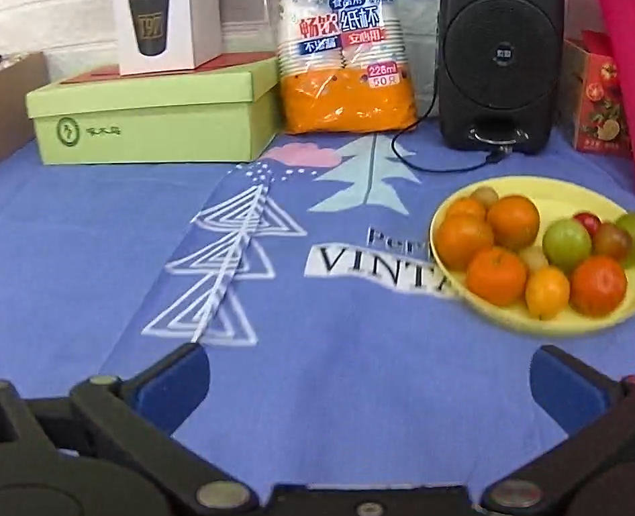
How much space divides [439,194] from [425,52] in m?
0.24

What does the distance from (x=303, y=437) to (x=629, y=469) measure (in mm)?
211

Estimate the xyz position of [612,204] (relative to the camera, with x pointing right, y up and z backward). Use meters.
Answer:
(0.256, 0.044, -0.381)

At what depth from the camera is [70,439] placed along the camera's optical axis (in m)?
0.08

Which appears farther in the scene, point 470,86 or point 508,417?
point 470,86

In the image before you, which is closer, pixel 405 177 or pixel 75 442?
pixel 75 442

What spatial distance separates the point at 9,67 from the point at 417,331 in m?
0.63

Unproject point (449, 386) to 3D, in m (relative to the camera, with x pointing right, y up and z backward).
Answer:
(0.075, -0.075, -0.276)

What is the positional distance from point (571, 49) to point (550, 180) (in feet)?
0.66

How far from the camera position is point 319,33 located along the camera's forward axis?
0.50 m

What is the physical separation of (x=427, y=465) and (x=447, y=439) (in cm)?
2.0

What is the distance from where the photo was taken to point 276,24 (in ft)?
1.69

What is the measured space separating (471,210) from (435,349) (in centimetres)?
13.2

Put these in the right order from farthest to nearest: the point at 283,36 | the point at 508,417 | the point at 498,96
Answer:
the point at 283,36 → the point at 498,96 → the point at 508,417

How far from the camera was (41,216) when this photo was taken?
17.37 inches

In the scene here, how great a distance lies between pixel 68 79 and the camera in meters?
0.55

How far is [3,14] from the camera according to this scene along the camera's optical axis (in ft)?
1.97

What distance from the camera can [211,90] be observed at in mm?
465

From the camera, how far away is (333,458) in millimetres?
241

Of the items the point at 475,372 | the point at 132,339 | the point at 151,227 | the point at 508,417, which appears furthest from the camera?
the point at 151,227

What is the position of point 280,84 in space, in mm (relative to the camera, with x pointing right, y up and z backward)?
(-44, 194, -542)

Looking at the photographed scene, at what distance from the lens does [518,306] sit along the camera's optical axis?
0.33 m

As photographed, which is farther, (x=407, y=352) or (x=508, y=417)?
(x=407, y=352)
